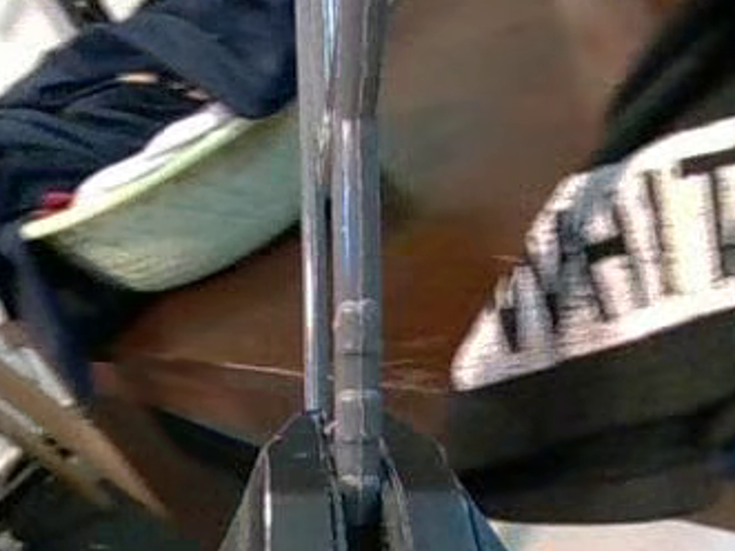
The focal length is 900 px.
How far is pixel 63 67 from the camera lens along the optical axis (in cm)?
59.6

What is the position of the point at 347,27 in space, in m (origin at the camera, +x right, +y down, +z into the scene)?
(-0.002, -0.023, 0.085)

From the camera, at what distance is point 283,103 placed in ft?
1.728

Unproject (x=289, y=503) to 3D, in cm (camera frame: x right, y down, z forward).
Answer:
(-0.8, 2.2, 8.4)

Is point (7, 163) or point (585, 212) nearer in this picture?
point (585, 212)

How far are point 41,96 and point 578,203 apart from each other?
43.6 centimetres

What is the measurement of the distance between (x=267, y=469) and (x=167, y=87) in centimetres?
50.1

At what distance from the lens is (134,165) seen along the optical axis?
0.537 m

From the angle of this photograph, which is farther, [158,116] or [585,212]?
[158,116]

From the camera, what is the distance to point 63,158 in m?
0.579

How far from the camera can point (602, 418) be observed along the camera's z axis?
27.5 cm

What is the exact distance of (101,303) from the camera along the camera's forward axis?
1.946ft

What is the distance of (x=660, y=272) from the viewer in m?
0.269

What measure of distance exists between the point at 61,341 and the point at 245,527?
534 mm

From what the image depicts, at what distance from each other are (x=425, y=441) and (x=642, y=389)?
18.5 centimetres

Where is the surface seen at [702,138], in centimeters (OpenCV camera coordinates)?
(9.7, -4.0, 27.6)

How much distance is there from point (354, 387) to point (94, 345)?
0.530m

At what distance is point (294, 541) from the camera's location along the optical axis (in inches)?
3.11

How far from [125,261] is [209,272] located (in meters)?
0.056

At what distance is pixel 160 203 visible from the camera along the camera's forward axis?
1.730 ft

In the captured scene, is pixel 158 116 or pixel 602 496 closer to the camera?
pixel 602 496
